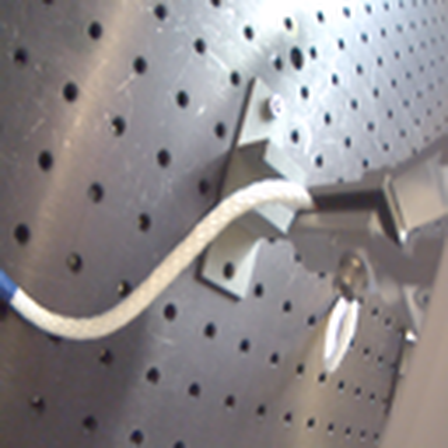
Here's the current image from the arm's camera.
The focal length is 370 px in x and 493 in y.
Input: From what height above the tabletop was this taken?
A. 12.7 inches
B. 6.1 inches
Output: B
